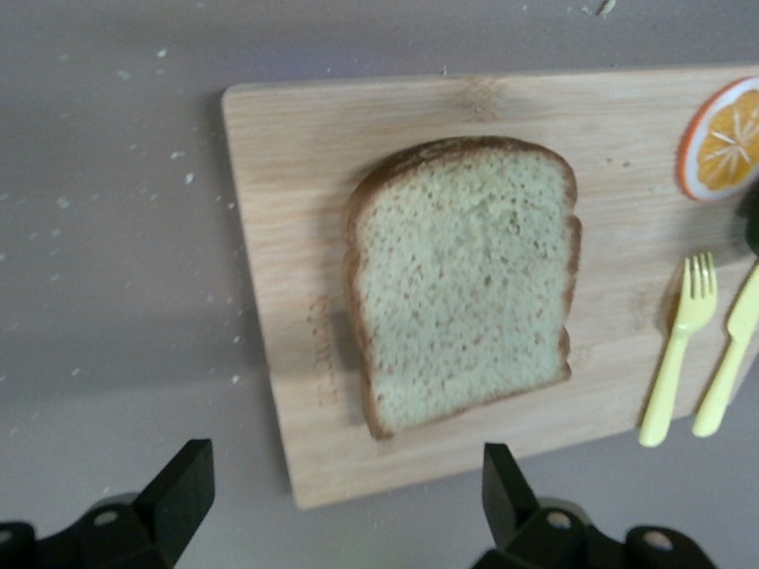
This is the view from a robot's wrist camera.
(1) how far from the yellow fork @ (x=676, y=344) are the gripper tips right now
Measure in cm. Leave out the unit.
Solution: 22.8
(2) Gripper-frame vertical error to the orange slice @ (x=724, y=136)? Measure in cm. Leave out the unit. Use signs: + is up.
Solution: 12.4
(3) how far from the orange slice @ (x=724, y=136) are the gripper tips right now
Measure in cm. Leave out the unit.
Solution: 22.3
